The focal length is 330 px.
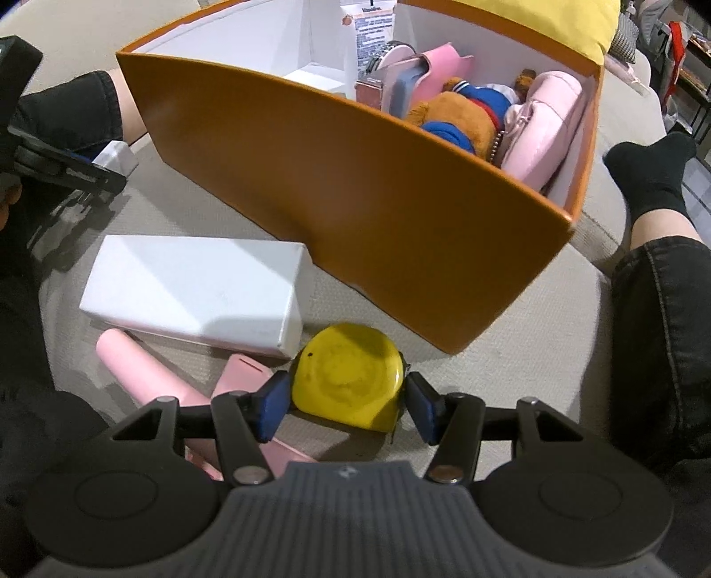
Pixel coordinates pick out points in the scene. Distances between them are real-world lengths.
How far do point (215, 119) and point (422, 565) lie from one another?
0.643 feet

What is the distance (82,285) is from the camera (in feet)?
0.689

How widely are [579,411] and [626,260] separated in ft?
0.455

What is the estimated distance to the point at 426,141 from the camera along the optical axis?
0.086 m

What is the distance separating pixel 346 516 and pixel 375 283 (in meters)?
0.139

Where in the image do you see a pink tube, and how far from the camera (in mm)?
(142, 374), 151 mm

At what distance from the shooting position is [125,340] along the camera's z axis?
0.543 ft

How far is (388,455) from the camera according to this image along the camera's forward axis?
15.9 centimetres

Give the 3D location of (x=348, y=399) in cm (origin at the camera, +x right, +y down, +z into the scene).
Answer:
(-0.1, 4.2, 13.8)

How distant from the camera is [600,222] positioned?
24.1 centimetres

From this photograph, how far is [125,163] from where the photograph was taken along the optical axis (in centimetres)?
24.1

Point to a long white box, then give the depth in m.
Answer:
[196,289], 0.171 m

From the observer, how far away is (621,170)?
25.2cm

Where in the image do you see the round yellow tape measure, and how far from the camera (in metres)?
(349, 378), 0.140 metres

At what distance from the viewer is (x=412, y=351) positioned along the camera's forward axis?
18.4 cm

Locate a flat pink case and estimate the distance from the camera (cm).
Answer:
(245, 378), 16.7 cm

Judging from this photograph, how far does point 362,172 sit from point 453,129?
10.9 centimetres

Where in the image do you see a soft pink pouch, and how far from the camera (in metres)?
(547, 120), 0.156 metres

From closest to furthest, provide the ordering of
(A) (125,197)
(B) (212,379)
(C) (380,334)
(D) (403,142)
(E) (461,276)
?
(D) (403,142), (E) (461,276), (C) (380,334), (B) (212,379), (A) (125,197)

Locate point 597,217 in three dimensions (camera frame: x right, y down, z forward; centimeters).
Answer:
(23.5, -7.9, 24.2)

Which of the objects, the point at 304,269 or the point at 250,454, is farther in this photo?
the point at 304,269
